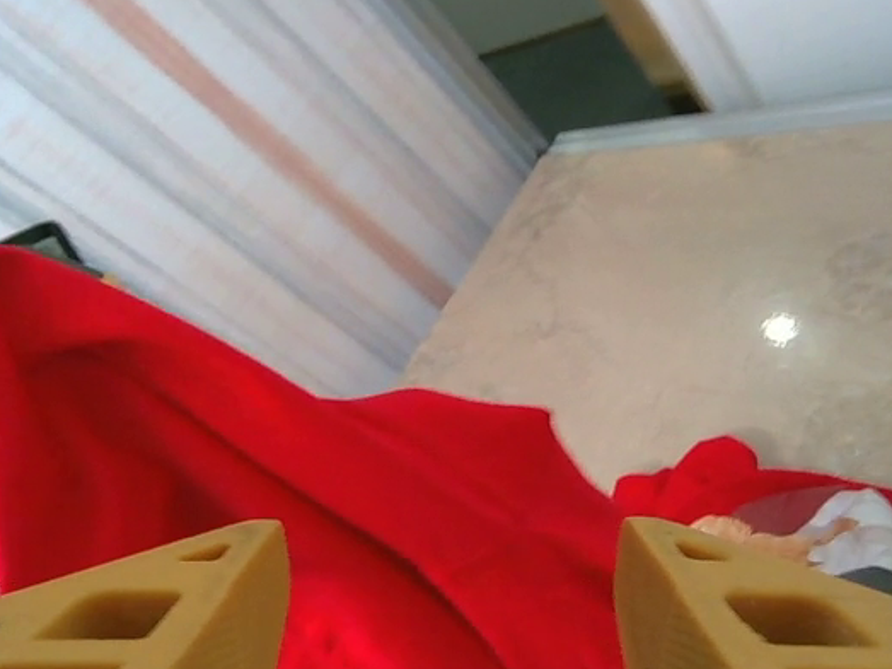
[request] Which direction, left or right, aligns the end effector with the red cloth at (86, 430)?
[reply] left
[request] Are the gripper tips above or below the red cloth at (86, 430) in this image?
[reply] below
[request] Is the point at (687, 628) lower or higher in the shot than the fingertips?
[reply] lower
